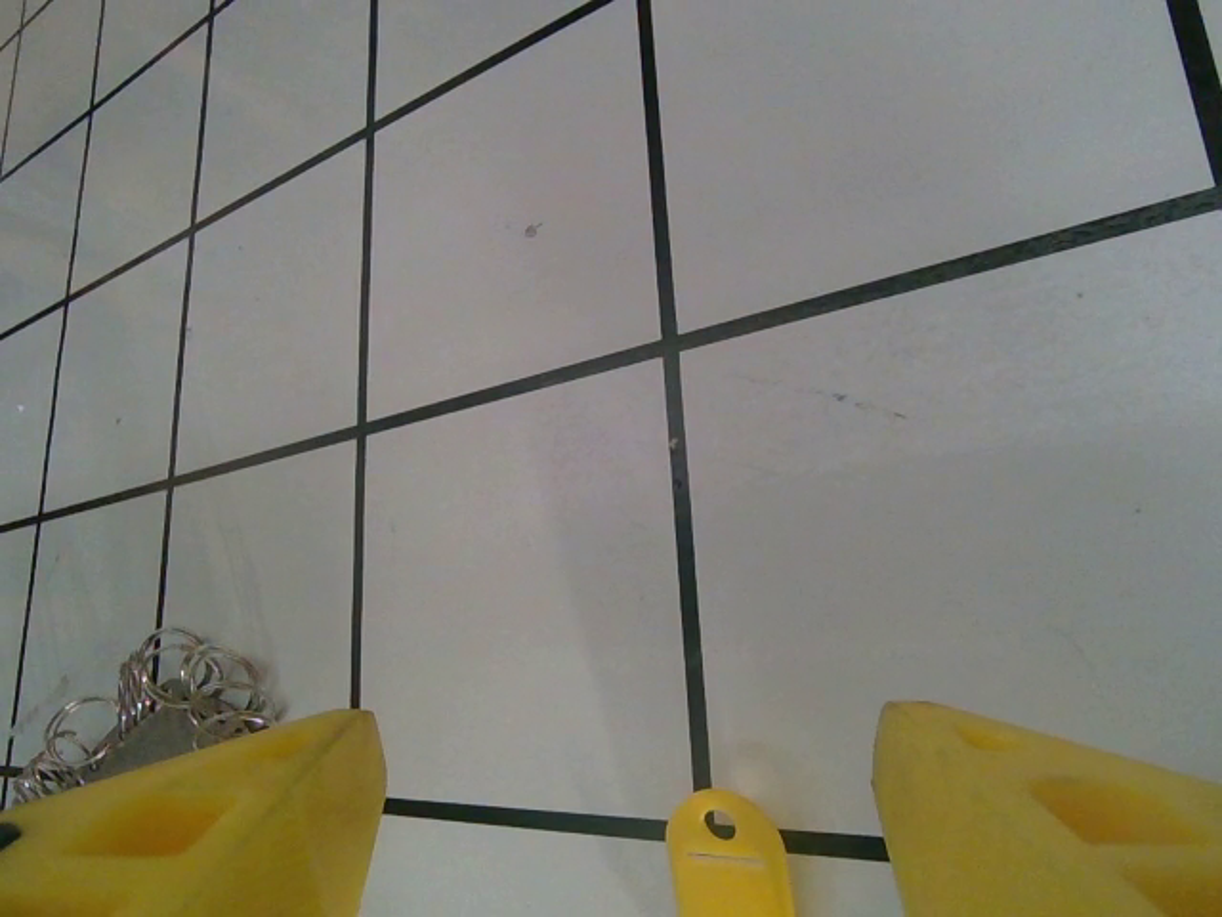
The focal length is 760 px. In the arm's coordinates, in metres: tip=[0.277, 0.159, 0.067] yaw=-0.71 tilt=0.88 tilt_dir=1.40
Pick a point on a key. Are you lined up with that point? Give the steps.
Key: at (726, 856)
Spot straight below the gripper: (789, 715)
Error right in the image ≈ -0.010 m
Error up in the image ≈ -0.025 m
Image right, in the arm's axes = (cos(yaw), sin(yaw)) = (cos(-0.71), sin(-0.71)) = (0.758, -0.652)
Image up, in the arm's axes = (-sin(yaw), cos(yaw)) = (0.652, 0.758)
Move = error right × image right + error up × image up = -0.010 × (0.758, -0.652) + (-0.025) × (0.652, 0.758) = (-0.024, -0.012) m
Goal = tip + move = (0.277, 0.159) + (-0.024, -0.012) = (0.253, 0.147) m
Distance to move = √((-0.024)² + (-0.012)²) = 0.027 m
Lined up (within 0.02 m)? 0.027 ≥ 0.02, so no
